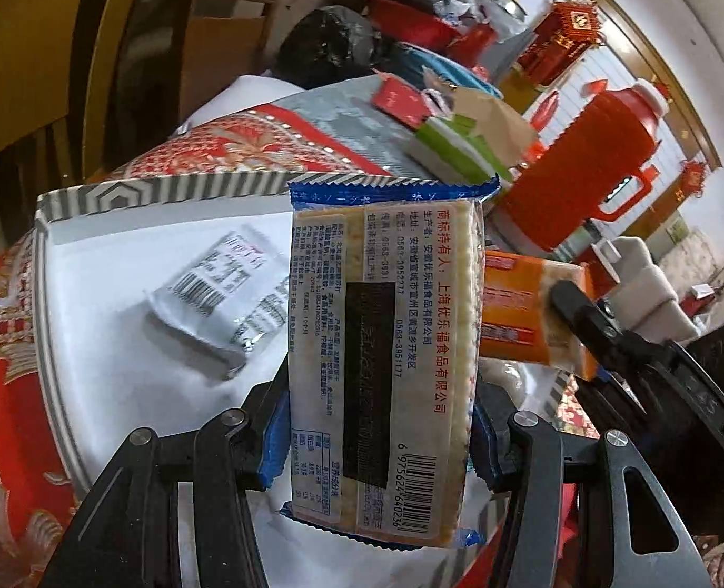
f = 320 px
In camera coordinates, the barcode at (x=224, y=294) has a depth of 135 mm.
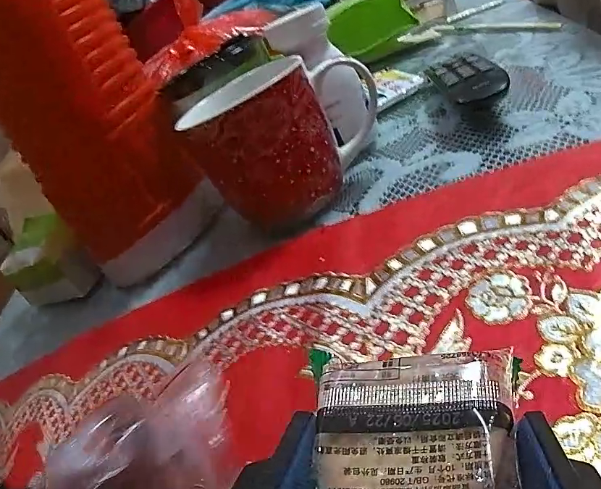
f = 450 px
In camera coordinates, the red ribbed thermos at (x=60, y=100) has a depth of 269 mm.
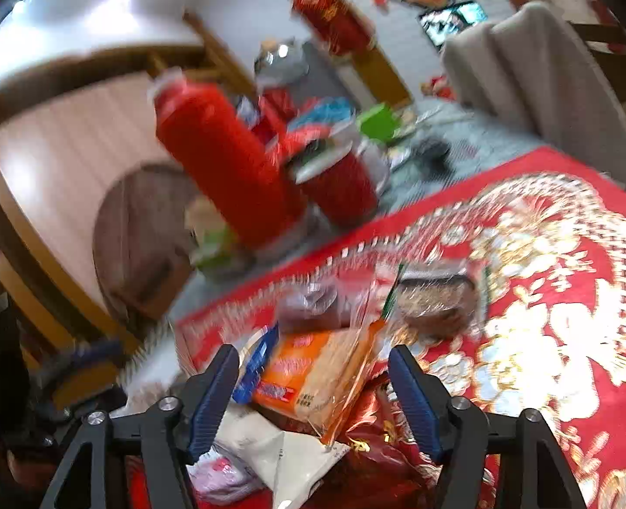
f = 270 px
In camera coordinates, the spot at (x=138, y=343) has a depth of 856 mm.
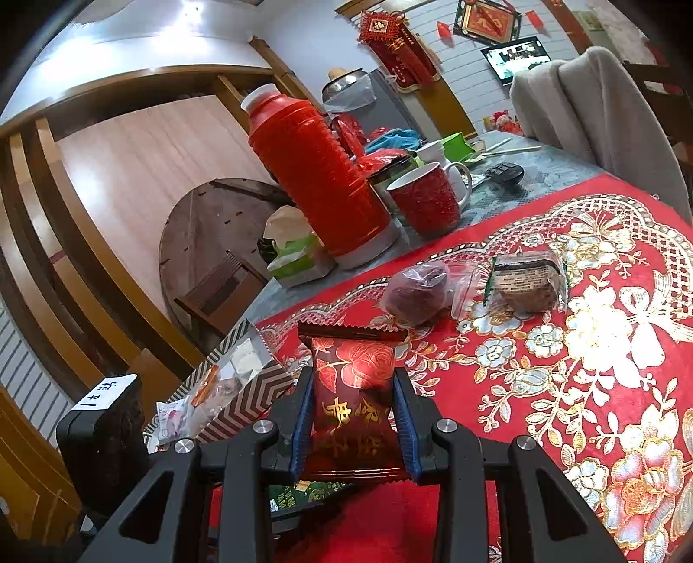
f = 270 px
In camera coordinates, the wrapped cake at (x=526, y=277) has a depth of 161 mm.
